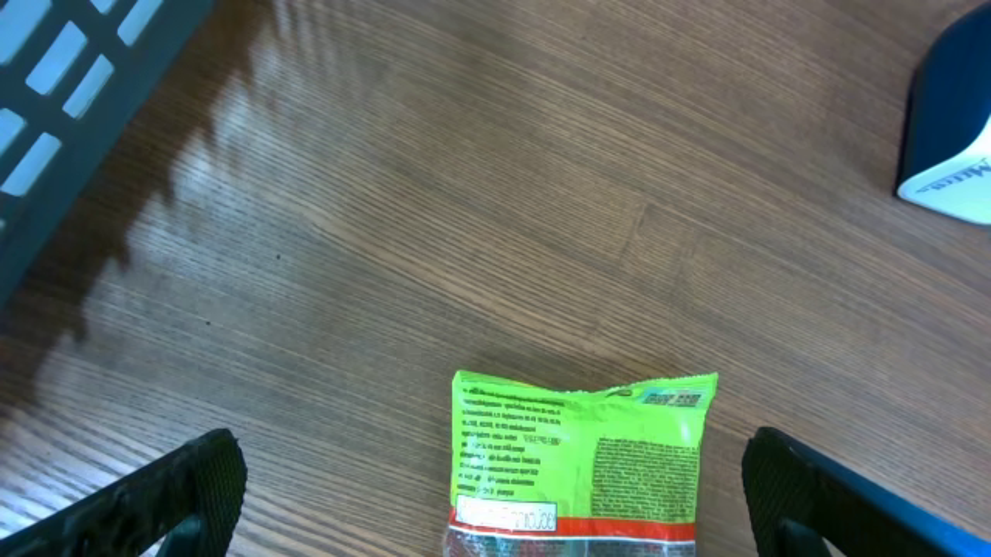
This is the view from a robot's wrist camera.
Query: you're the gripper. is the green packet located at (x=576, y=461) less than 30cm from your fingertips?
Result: Yep.
